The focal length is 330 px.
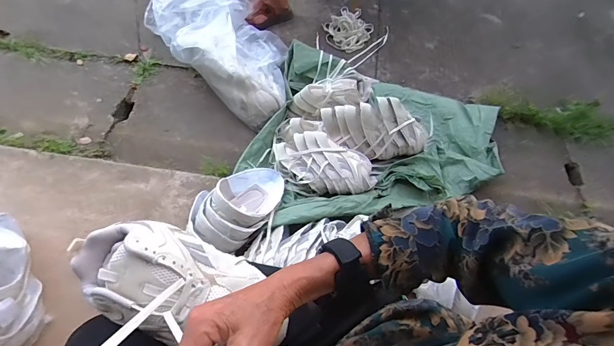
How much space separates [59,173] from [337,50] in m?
0.92

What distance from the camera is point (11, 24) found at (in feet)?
4.12

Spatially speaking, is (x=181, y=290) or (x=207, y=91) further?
(x=207, y=91)

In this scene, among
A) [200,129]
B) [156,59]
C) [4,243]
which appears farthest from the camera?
[156,59]

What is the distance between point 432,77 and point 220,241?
0.77 meters

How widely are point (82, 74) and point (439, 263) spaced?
1.30 m

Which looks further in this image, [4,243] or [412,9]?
[412,9]

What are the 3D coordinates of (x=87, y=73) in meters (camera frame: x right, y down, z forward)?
(-0.764, -0.348, 1.145)

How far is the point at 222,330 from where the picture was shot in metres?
0.26

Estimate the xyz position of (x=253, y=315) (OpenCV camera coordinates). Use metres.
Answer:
(-0.043, 0.113, 0.261)

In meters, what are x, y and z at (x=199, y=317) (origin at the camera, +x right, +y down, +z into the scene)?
(-0.083, 0.112, 0.254)

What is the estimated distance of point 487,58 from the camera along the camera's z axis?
102.1 centimetres

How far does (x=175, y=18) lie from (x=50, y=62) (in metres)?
0.48

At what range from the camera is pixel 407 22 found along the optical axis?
43.63 inches

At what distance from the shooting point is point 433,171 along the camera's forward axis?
85.3 cm

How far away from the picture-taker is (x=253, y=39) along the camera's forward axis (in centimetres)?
108.0

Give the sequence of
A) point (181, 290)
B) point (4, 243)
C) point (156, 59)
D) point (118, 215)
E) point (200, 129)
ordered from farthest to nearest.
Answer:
point (156, 59)
point (200, 129)
point (118, 215)
point (4, 243)
point (181, 290)

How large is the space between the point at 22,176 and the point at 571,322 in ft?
3.94

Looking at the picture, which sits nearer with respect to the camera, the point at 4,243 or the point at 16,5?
the point at 4,243

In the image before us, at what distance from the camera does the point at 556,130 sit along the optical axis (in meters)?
0.76

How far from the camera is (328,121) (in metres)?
0.90

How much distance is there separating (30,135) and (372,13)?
1.18 meters

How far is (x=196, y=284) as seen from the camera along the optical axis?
1.229 feet
